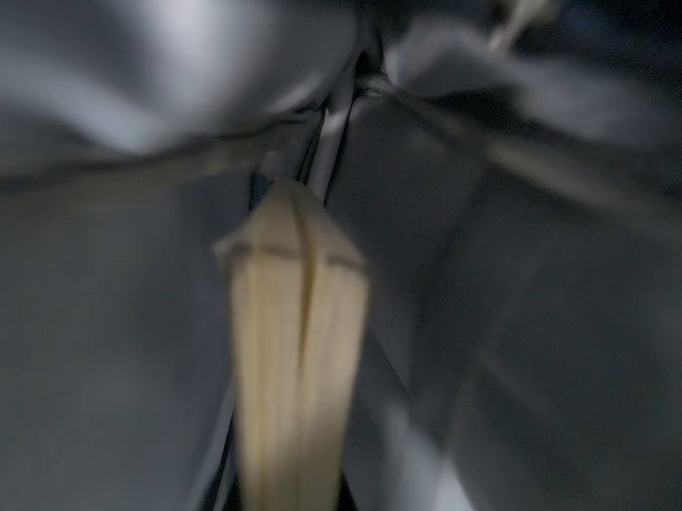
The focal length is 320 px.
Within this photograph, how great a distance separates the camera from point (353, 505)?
6.7 centimetres

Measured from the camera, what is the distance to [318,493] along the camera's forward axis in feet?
0.222

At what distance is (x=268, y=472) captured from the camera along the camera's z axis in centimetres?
6.2

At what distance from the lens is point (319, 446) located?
2.60 inches

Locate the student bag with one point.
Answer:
(52, 342)

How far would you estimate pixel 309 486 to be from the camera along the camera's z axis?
0.064 meters
